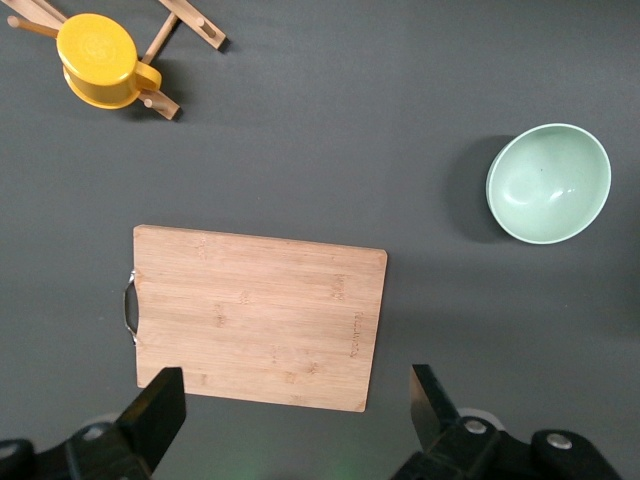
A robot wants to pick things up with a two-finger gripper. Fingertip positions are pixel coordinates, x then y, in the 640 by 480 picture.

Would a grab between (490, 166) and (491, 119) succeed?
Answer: No

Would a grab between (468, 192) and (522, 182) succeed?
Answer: Yes

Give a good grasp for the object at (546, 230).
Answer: [[467, 185], [530, 192]]

